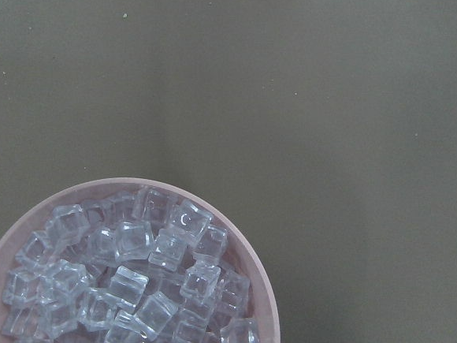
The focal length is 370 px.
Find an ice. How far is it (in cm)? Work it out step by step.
Position in the image: (133, 236)
Edges: (134, 221), (134, 259)
Span in pixels = 259 - 221 = 38 px
Real span ~ 2.7 cm
Distance from the camera = focal length * real span / span in pixels = 370 * 2.7 / 38 = 26.3 cm
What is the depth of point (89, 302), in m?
0.263
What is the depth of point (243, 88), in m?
0.339
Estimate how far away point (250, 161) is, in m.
0.333
